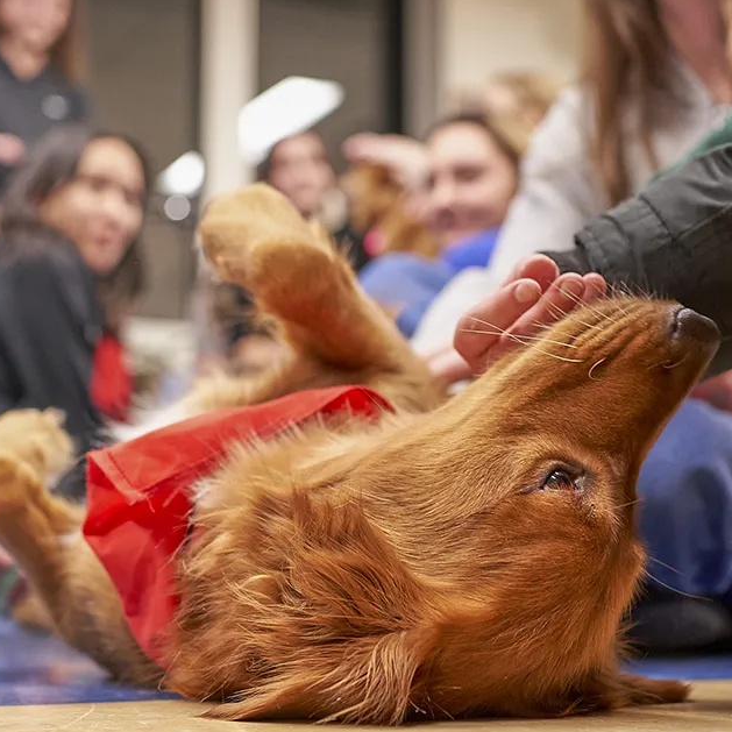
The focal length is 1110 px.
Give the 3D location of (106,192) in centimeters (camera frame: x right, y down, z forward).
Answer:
(-93, -62, 400)

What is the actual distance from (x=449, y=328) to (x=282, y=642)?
4.63 feet

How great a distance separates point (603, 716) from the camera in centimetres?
128

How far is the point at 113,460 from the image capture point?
148 cm

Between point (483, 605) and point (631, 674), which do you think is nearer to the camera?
point (483, 605)

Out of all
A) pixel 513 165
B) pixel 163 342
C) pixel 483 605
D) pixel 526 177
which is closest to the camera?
pixel 483 605

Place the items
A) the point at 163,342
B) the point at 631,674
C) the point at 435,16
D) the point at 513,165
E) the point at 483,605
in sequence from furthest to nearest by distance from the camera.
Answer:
1. the point at 435,16
2. the point at 163,342
3. the point at 513,165
4. the point at 631,674
5. the point at 483,605

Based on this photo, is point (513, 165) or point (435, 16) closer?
point (513, 165)

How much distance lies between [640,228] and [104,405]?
2.49 meters

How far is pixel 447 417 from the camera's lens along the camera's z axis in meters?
1.36

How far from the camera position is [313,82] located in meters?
7.34

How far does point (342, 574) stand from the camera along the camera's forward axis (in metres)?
1.20

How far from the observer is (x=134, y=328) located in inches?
245

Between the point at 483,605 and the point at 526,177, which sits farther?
the point at 526,177

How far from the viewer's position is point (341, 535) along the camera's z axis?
1249 millimetres

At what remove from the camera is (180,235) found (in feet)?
22.4

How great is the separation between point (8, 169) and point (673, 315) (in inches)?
192

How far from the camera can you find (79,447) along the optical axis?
98.7 inches

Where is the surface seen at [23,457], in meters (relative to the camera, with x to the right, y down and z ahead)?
(-0.59, 0.16, 1.92)

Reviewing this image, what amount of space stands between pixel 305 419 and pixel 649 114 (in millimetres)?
1429

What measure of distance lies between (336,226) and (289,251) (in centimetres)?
379

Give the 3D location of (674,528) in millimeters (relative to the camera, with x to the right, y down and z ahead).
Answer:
(555, 293, 2009)

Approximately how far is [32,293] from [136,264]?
2.78ft
